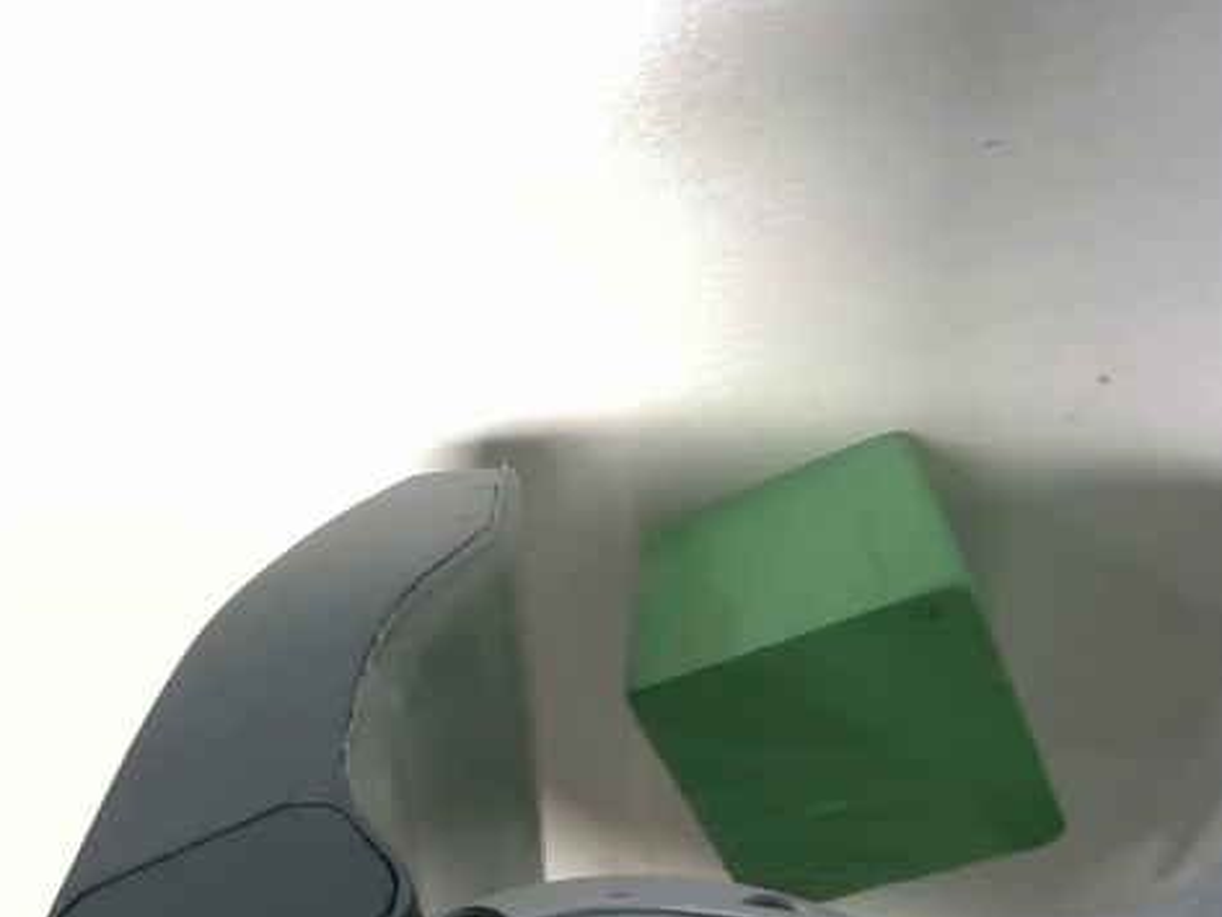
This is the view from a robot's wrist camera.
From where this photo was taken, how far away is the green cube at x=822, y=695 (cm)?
It's roughly 11.1 centimeters from the lens.

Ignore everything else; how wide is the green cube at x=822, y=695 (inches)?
I'd say 1.5 inches.

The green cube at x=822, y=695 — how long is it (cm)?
It measures roughly 5.3 centimeters.

